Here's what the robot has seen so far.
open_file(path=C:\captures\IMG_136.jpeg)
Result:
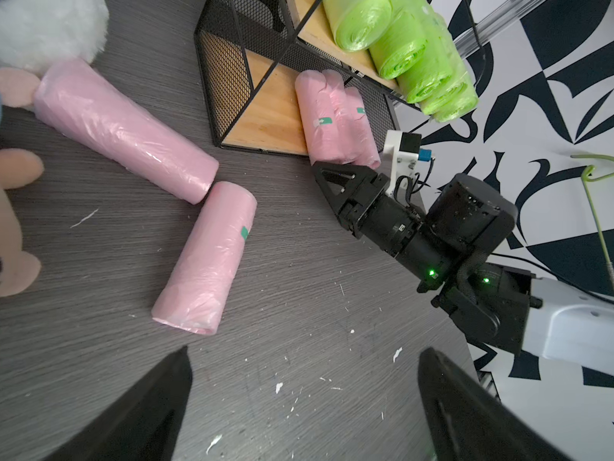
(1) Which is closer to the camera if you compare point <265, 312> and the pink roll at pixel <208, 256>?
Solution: the pink roll at pixel <208, 256>
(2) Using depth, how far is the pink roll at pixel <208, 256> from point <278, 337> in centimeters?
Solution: 13.3 centimeters
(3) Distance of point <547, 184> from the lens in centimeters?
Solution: 56.2 centimeters
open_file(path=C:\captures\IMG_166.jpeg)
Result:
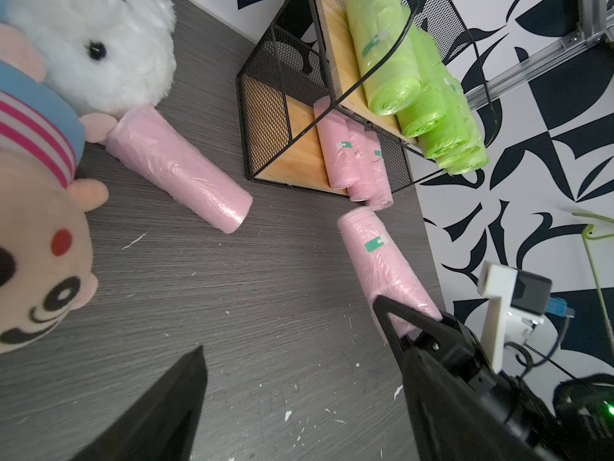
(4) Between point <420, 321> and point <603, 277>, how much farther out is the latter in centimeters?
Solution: 28.7 centimeters
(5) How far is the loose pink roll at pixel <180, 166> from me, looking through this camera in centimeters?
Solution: 23.8 centimeters
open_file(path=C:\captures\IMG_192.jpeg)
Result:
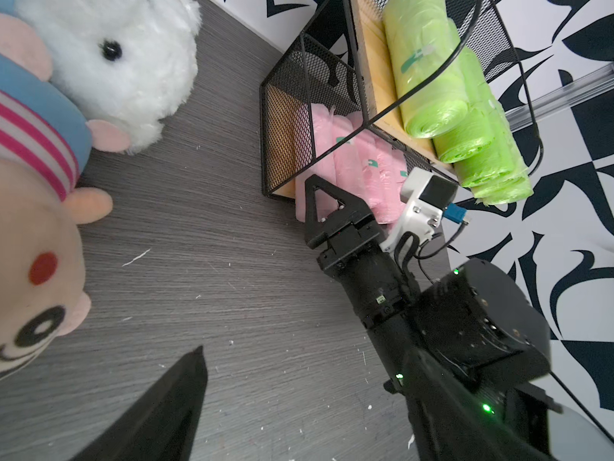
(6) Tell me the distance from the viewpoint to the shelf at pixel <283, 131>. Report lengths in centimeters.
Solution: 34.8 centimeters
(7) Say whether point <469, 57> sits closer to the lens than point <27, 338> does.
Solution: no
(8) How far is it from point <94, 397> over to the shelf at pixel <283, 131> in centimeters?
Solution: 31.3 centimeters
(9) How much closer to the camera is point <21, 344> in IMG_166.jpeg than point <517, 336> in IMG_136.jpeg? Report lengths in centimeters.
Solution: 11.0 centimeters
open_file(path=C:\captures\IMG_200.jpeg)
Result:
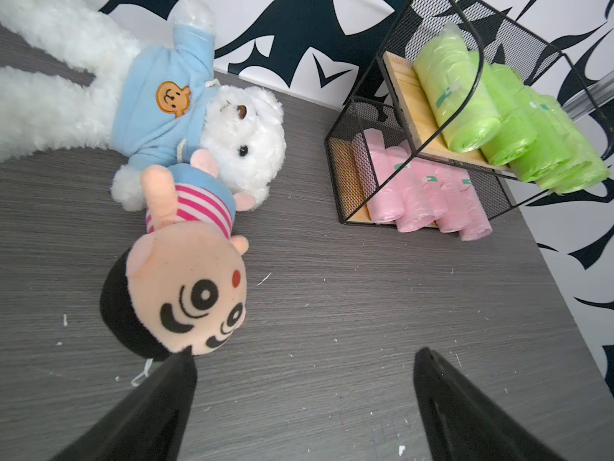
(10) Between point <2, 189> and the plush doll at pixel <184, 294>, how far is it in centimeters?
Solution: 23.1 centimeters
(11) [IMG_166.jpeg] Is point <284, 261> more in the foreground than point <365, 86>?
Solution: no
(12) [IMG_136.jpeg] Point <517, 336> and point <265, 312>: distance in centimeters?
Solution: 25.3 centimeters
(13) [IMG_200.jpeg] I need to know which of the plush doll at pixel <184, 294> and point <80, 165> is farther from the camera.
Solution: point <80, 165>
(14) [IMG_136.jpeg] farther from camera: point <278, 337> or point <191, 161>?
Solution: point <278, 337>
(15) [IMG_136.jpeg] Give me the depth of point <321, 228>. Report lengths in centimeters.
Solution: 40.1 centimeters
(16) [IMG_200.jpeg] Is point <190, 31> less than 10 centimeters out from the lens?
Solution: no
